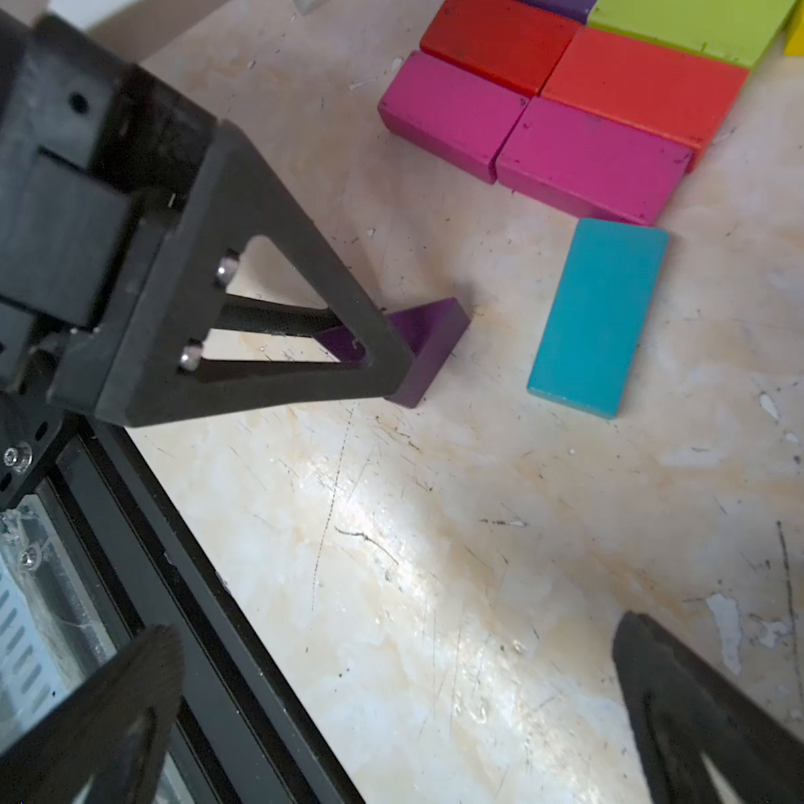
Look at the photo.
The approach-axis offset between the TCP and the magenta block located at 584,163 is 11.8 cm.
Measured left/right from the fingertips, the teal block located at 616,252 sits 7.4 cm right.
The fingertips would draw even with the teal block located at 616,252 after a forward move of 9.6 cm.
The lateral and vertical move bringing the gripper in line with the magenta block located at 584,163 is 6.7 cm right and 8.2 cm up.
